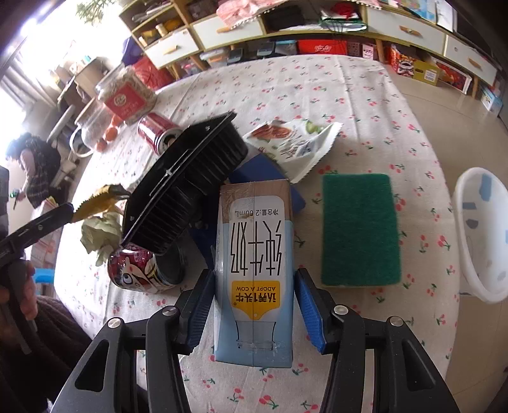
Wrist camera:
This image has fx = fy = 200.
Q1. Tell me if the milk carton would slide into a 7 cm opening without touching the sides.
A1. yes

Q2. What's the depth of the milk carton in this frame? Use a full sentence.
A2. The camera's distance to the milk carton comes out to 10.6 cm.

